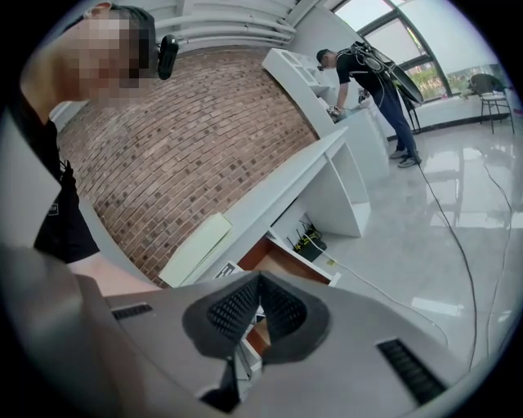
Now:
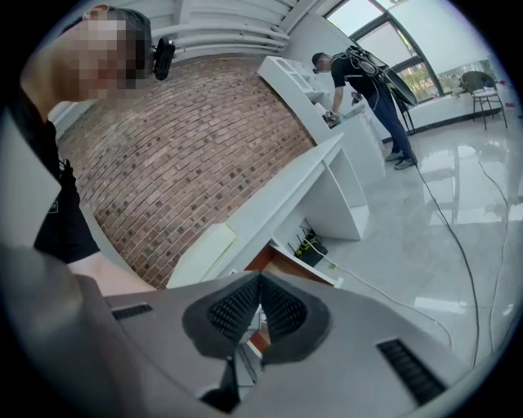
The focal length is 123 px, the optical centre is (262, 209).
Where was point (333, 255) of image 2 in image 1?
[331, 250]
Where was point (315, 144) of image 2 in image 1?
[318, 138]
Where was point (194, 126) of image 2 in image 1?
[195, 118]
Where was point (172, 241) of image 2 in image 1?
[170, 232]
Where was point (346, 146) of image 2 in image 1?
[349, 141]
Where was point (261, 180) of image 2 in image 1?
[262, 173]
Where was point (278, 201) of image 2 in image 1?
[276, 192]
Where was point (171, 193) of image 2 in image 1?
[170, 184]
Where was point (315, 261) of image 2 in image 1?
[314, 256]
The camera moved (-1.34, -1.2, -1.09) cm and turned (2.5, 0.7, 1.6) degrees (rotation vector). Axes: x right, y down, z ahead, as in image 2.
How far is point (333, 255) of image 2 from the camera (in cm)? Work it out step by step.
Same point in image 1: (331, 250)
Lens distortion: too large to triangulate
Depth ≈ 89.3 cm
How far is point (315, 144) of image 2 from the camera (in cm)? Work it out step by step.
Same point in image 1: (318, 138)
Lens distortion: too large to triangulate
Depth ≈ 146.8 cm
